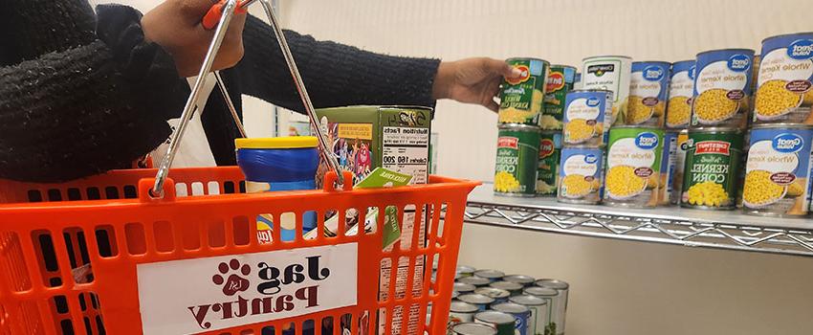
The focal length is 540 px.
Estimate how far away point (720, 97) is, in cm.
78.4
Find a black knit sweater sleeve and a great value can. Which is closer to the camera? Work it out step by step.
Black knit sweater sleeve: at (330, 72), depth ≈ 88.6 cm
Great value can: at (722, 88), depth ≈ 78.2 cm
Compare the depths: 78.2 < 88.6
Answer: great value can
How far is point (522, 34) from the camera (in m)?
1.16
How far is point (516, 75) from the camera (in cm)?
88.3
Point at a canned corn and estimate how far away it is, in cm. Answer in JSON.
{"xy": [712, 168], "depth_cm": 79.0}
